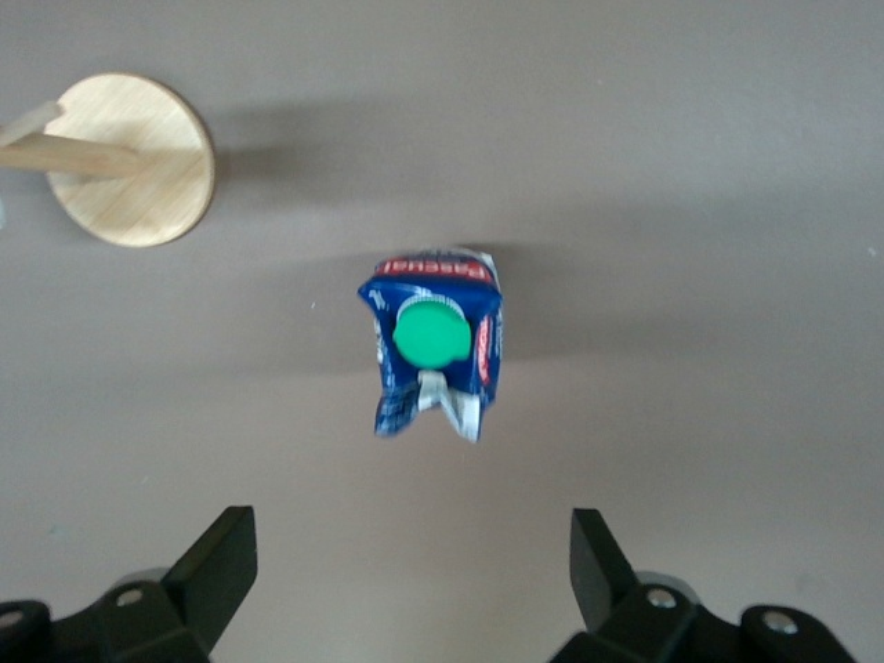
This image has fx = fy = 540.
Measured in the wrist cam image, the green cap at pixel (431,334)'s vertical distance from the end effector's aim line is 6 centimeters up.
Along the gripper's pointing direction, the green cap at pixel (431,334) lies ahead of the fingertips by 9 centimeters.
